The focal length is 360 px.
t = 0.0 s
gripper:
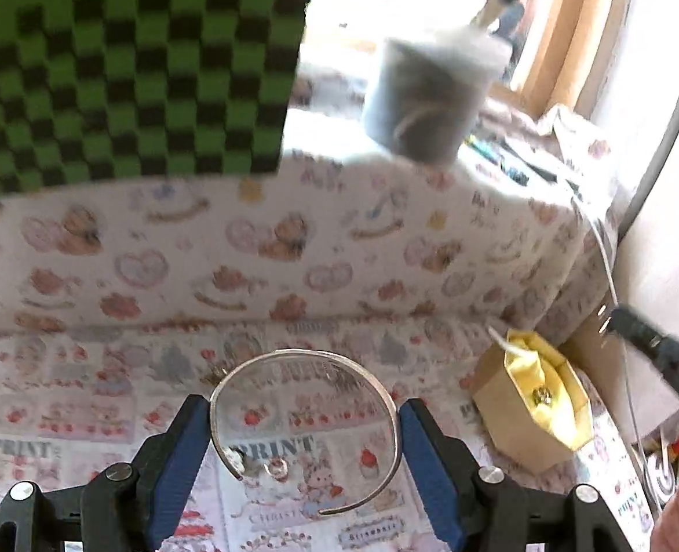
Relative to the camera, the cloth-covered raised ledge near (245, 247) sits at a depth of 8.7in.
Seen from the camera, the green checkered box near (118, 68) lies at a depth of 4.1in.
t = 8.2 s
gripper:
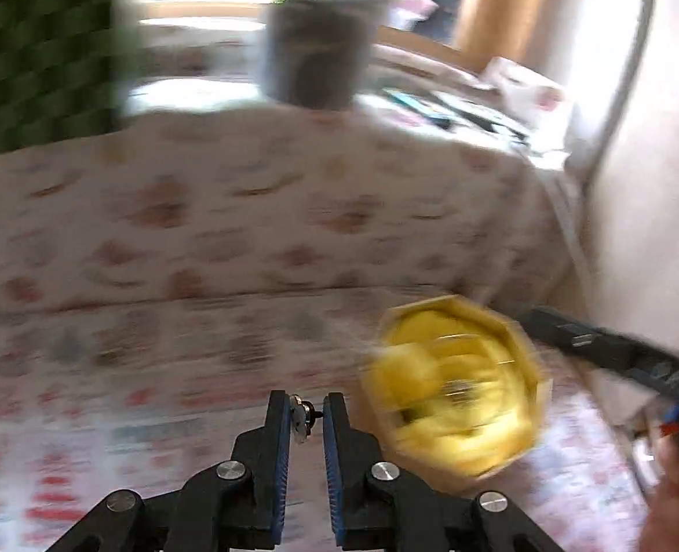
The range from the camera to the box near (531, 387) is 8.2in.
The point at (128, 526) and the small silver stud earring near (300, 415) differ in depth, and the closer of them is the point at (128, 526).
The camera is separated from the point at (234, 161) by 7.5in.
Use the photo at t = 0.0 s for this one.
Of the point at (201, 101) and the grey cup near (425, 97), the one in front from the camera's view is the point at (201, 101).
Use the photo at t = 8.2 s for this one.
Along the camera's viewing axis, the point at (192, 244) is 8.5in out.
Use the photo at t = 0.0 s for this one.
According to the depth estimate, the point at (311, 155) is 7.7in from the camera.
